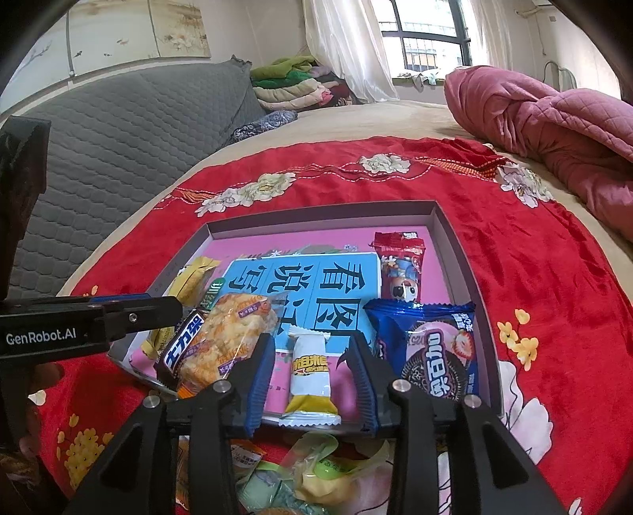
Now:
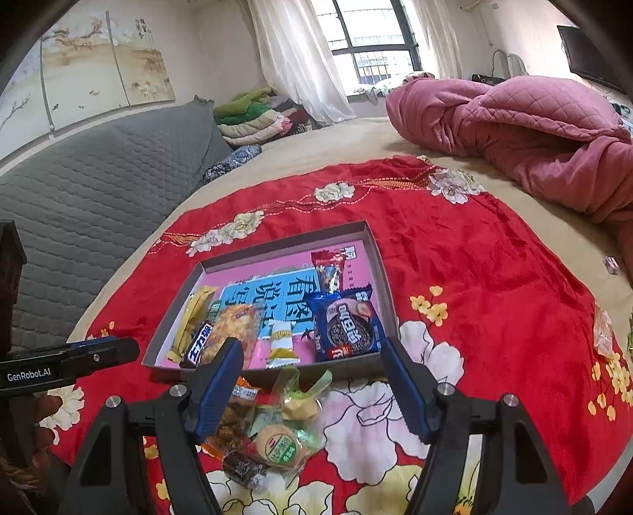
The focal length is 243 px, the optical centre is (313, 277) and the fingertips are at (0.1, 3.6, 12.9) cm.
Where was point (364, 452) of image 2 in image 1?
out of view
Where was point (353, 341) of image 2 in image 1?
[436, 395]
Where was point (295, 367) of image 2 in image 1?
[331, 434]
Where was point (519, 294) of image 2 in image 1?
[604, 337]
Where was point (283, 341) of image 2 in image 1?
[315, 379]
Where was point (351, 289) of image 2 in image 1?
[443, 306]
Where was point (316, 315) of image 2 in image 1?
[385, 341]
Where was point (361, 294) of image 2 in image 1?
[463, 319]
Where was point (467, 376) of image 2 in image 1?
[554, 452]
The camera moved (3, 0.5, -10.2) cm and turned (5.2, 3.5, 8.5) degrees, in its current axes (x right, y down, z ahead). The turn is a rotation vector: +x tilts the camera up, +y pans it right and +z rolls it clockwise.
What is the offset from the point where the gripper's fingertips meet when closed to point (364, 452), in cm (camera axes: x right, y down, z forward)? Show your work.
Match in image 1: out of view, so can't triangulate
Depth ≈ 14.7 cm
Right of the camera ≈ 3.9 cm
Down from the camera ≈ 13.3 cm
From the fingertips = (right, down, depth) − fingertips = (3.9, 13.3, 14.7) − (0.1, 3.6, 12.9) = (3.8, 9.7, 1.8) cm
Between the fingers? no
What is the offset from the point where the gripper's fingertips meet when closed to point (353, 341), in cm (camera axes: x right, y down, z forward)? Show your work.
Match in image 1: (436, 395)
Lens distortion: too large to triangulate
Depth ≈ 20.0 cm
Right of the camera ≈ 3.4 cm
Down from the camera ≈ 5.5 cm
From the fingertips = (right, down, depth) − fingertips = (3.4, 5.5, 20.0) − (0.1, 3.6, 12.9) = (3.3, 1.9, 7.1) cm
Between the fingers? no
